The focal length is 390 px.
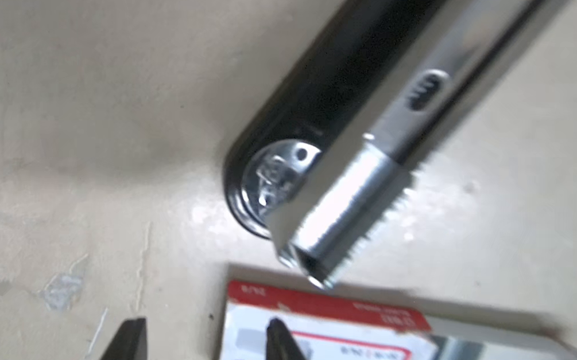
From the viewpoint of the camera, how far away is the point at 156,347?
5.93 inches

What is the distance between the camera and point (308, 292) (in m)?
0.148

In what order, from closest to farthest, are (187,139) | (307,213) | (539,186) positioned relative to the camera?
(307,213)
(187,139)
(539,186)

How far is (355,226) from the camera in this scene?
0.322ft

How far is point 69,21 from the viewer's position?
97 millimetres

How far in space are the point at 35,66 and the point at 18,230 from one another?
0.186ft

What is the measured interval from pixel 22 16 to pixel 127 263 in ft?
0.277

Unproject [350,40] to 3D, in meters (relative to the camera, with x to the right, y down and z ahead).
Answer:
(0.016, -0.037, 0.110)

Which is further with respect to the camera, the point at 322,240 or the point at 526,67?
the point at 526,67

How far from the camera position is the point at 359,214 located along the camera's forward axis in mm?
98

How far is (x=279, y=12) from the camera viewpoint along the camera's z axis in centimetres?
10.7

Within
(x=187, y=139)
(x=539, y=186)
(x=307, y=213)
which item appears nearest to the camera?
(x=307, y=213)

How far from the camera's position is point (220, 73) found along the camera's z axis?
0.111m

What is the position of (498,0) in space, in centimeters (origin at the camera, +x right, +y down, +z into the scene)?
(4.2, -3.6, 8.8)

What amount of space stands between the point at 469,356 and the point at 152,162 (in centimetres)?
12.5

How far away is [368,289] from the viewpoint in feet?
0.496

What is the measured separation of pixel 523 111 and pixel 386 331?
76 mm

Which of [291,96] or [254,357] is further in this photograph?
[254,357]

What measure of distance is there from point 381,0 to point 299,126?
3.9cm

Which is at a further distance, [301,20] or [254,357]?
[254,357]

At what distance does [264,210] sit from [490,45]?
7.2 cm

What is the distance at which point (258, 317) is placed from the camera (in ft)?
0.444

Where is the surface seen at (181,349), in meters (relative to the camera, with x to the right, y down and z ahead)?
(-0.042, 0.061, 0.152)
